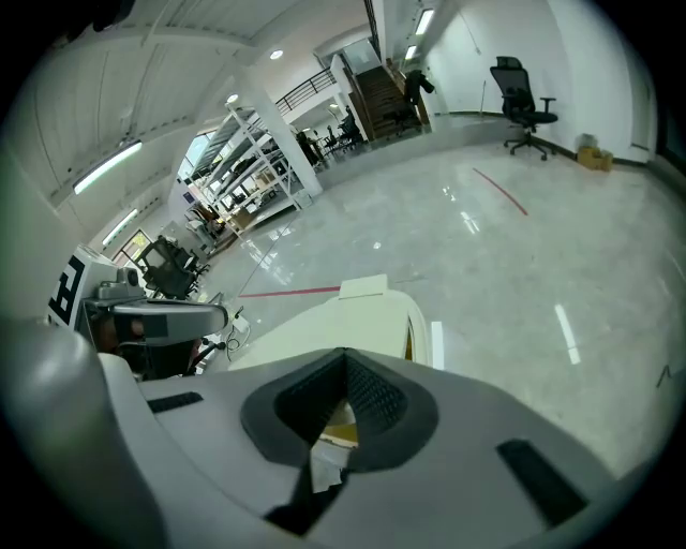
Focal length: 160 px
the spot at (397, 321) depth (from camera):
24 centimetres
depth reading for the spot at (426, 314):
60 centimetres
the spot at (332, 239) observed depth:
134 centimetres
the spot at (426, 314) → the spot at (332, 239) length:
96 centimetres
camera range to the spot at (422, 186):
131 centimetres
